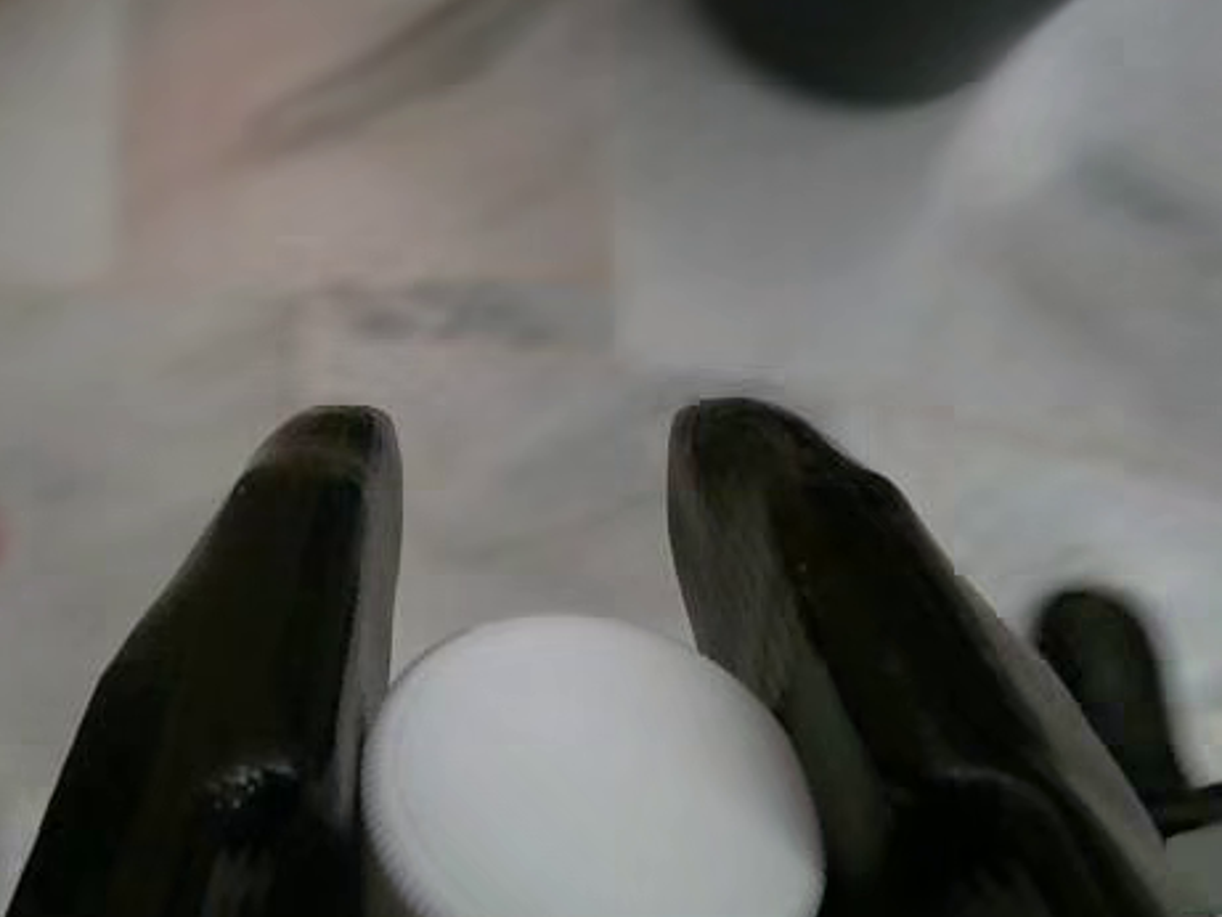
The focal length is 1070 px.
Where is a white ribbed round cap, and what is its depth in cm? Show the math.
Location: (592, 814)
Endpoints: (364, 807), (812, 807)
Apparent span = 812 - 364 = 448 px
True span: about 2.6 cm
Depth = focal length * true span / apparent span = 1070 * 2.6 / 448 = 6.2 cm
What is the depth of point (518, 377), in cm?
67.3
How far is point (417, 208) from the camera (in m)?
0.740
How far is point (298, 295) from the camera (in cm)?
72.7
